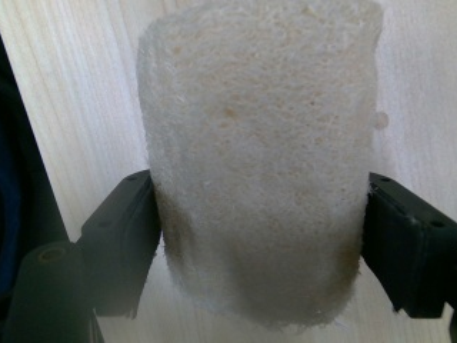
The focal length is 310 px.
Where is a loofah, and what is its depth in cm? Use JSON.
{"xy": [260, 159], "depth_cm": 6.6}
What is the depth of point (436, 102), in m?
0.108
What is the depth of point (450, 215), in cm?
11.4
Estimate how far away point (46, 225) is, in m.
0.238
